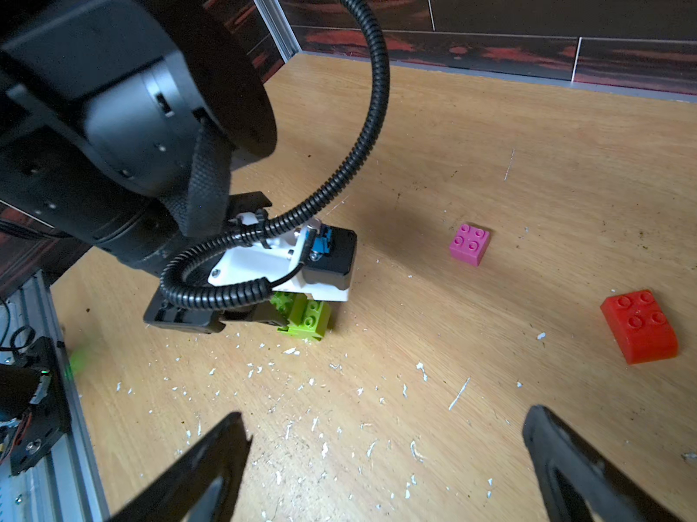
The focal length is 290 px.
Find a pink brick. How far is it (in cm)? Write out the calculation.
Position in the image: (468, 245)
Endpoints: (454, 235), (485, 250)
Size in the image = √((485 - 454)² + (250 - 235)²) = 34 px
Real size ≈ 3.4 cm
Distance from the camera = focal length · real size / size in the image = 290 · 3.4 / 34 = 29.0 cm
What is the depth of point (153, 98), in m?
0.12
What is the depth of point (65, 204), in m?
0.14
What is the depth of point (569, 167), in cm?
33.5
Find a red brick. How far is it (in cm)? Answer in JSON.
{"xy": [639, 326], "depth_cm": 22.2}
